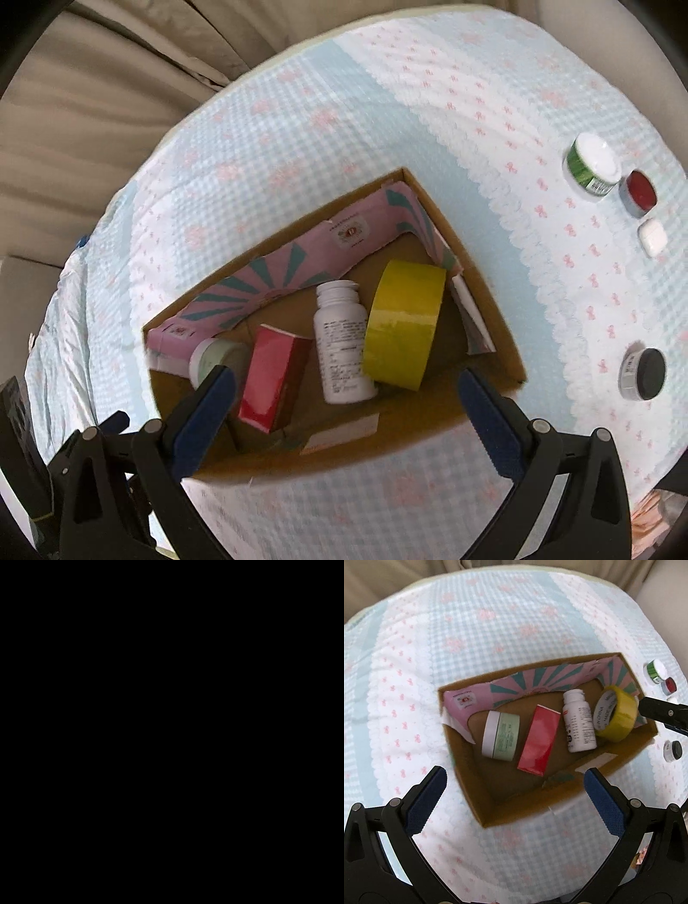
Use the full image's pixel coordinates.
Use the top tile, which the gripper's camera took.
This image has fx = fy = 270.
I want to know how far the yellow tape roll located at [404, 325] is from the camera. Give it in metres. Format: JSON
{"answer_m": 0.156}

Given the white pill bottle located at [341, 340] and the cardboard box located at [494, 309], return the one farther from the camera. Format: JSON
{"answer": "white pill bottle"}

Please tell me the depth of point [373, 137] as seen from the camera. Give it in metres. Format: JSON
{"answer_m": 0.290}

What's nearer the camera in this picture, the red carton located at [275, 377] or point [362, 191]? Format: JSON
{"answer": "point [362, 191]"}

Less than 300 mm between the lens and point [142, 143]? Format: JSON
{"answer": false}

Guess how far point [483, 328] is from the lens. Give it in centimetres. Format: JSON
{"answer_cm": 14.8}

